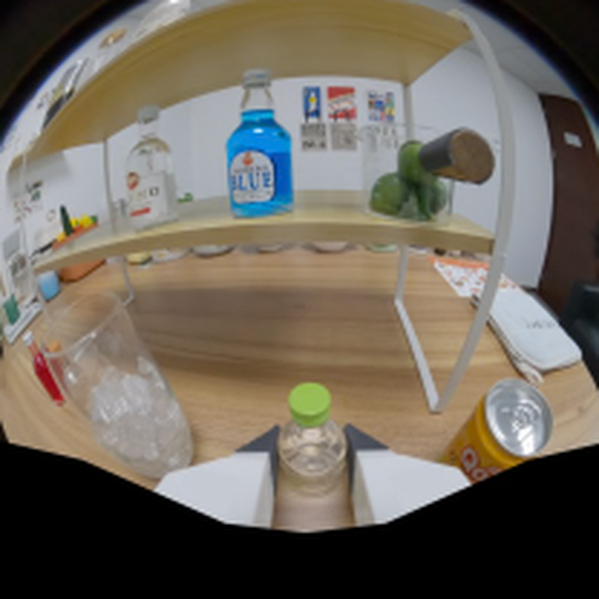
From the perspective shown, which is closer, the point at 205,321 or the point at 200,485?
the point at 200,485

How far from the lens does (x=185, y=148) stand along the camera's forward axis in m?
1.600

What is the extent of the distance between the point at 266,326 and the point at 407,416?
20.0 cm

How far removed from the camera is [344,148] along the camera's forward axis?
158.9 cm

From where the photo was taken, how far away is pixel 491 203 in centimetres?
156.6

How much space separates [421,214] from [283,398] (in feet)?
0.610

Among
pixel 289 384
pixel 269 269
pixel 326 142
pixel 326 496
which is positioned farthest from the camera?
pixel 326 142

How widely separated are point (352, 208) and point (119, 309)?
152 millimetres

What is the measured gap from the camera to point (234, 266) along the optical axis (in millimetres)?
513

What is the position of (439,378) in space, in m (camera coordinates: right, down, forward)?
(0.143, 0.081, 0.221)

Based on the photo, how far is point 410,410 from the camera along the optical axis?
0.193 meters

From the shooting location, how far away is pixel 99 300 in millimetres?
116

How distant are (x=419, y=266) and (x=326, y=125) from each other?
159.0 centimetres

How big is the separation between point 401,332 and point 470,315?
0.438 feet

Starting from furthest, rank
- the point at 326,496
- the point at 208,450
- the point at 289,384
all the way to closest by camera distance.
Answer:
the point at 289,384 → the point at 208,450 → the point at 326,496

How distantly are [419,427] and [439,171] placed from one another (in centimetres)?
19.2

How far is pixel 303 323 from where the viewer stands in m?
0.321

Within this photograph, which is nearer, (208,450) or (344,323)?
(208,450)

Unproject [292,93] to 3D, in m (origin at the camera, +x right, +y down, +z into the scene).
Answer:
(-0.065, -1.550, 1.398)

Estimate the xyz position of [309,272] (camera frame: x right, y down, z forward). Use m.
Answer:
(0.018, -0.051, 0.464)

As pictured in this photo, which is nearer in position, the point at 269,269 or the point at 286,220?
the point at 286,220

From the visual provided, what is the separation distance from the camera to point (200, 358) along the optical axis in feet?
0.874

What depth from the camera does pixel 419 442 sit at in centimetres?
16.3
